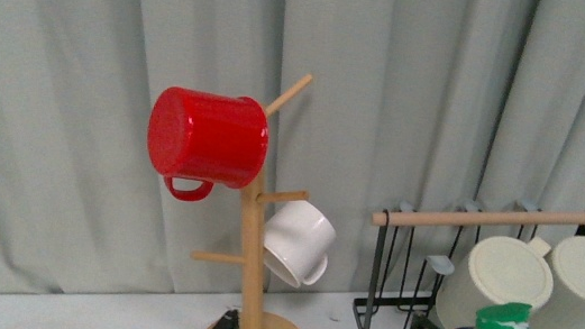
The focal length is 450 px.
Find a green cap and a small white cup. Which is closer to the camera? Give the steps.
Green cap: pixel (497, 320), depth ≈ 27.6 cm
Small white cup: pixel (299, 232), depth ≈ 44.2 cm
Compare the depths: 27.6 < 44.2
Closer: green cap
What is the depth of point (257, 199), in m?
0.391
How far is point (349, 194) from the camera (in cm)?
49.3
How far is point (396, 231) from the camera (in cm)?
50.5
